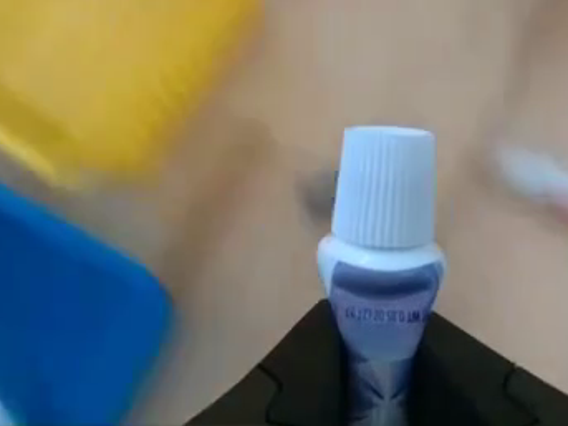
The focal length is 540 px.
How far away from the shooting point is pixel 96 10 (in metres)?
0.237

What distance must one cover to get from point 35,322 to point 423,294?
175mm

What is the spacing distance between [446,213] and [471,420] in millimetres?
144

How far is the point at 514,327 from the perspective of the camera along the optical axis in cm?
18.6

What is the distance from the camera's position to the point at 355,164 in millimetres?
84

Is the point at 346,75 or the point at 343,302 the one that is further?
the point at 346,75

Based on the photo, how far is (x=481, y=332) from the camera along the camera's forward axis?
187mm

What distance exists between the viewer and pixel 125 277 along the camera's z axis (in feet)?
0.674

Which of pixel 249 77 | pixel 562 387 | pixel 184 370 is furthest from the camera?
pixel 249 77

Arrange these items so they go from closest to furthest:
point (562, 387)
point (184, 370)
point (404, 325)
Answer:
point (404, 325), point (562, 387), point (184, 370)

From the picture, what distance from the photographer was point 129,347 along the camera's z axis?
0.200m

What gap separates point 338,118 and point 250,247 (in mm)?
62

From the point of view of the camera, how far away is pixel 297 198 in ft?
0.686

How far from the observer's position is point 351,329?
0.083m

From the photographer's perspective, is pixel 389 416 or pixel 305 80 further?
pixel 305 80

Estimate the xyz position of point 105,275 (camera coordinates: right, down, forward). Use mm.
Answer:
(-68, 24, 209)

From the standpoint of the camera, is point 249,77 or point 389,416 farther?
point 249,77

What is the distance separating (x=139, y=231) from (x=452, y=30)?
0.148 meters

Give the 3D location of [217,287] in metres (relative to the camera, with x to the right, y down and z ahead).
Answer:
(-0.025, 0.029, 0.207)

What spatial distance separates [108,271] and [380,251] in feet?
0.496

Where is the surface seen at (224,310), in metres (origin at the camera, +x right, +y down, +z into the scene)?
(-0.022, 0.037, 0.204)

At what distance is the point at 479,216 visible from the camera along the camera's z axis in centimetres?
19.6
